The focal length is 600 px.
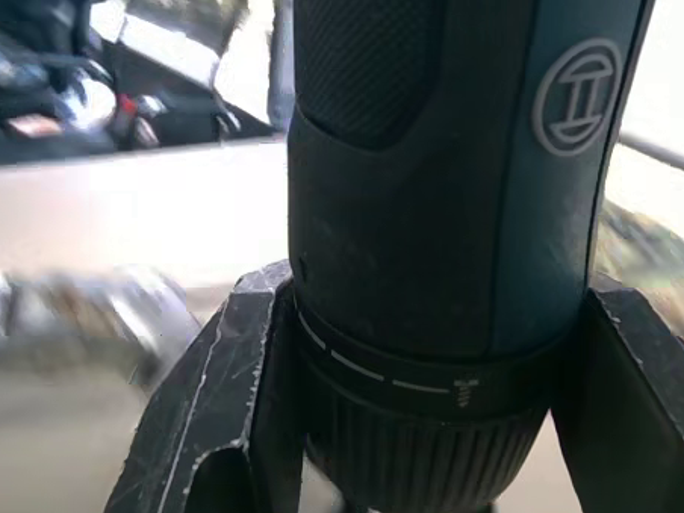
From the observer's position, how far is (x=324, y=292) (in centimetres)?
7.1

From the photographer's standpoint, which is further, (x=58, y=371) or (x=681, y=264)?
(x=681, y=264)

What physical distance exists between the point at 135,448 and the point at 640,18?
0.066 m

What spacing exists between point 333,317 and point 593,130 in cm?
3.6

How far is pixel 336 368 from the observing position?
0.075 meters

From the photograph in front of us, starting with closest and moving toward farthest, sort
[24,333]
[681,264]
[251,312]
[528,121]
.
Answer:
[528,121] < [251,312] < [24,333] < [681,264]

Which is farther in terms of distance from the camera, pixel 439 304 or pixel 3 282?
pixel 3 282

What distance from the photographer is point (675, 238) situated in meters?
0.656

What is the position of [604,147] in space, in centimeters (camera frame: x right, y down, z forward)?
(2.8, -1.1, 6.1)

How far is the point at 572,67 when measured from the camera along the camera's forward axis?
54mm

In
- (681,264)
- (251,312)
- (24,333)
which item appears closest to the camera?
(251,312)

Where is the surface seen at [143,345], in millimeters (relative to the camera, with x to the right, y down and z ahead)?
(-109, 48, 336)

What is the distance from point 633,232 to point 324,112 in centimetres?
67.8

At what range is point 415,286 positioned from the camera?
64 millimetres

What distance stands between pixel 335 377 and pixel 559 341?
0.028 m

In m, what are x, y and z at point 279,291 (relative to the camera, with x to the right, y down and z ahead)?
(-0.008, 0.005, 0.081)

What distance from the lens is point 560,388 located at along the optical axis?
0.265ft

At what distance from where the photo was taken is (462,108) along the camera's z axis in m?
0.055

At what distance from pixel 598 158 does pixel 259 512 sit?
51 millimetres

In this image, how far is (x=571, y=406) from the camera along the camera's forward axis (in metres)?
0.080

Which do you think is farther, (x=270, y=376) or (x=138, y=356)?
(x=138, y=356)

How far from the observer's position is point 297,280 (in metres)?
0.077

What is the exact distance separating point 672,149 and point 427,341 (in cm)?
103.1
